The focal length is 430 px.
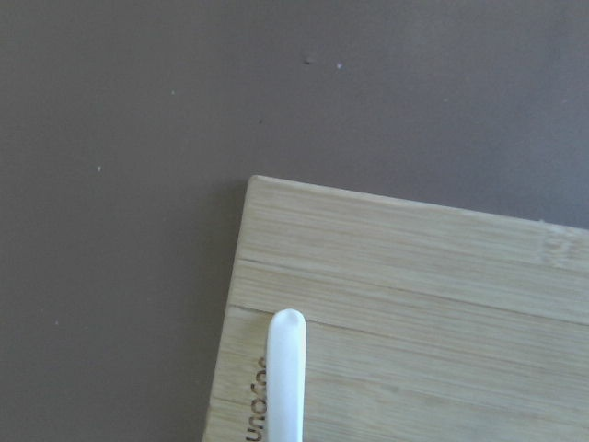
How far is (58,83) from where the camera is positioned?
0.23 m

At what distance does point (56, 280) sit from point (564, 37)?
289 millimetres

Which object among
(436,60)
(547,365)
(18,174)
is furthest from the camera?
(18,174)

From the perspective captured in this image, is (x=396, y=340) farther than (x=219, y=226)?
No

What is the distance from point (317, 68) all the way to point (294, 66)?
0.039 feet

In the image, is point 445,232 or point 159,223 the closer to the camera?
point 445,232

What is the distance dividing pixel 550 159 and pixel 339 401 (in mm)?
154

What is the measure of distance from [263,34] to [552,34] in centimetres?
14.3

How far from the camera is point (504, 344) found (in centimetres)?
19.1

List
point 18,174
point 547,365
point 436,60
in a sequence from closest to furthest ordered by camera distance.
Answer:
point 547,365 < point 436,60 < point 18,174

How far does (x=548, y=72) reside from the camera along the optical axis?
207mm

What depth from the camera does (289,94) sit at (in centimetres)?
21.9

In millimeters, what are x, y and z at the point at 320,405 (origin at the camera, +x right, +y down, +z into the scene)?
(12, 86, 198)

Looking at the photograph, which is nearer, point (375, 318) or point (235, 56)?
point (375, 318)

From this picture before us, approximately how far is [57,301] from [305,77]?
0.584 feet

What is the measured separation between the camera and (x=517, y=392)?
0.19 m

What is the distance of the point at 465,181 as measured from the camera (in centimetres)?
21.0

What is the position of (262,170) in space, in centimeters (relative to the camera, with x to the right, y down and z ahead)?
(-1.7, -2.5, 22.0)

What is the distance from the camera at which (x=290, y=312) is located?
19.7cm

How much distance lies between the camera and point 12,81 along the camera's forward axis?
0.767 ft

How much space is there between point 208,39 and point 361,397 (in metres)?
0.20

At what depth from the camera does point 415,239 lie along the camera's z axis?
0.20m

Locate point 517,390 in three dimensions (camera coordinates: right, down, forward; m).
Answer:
(0.100, 0.077, 0.191)
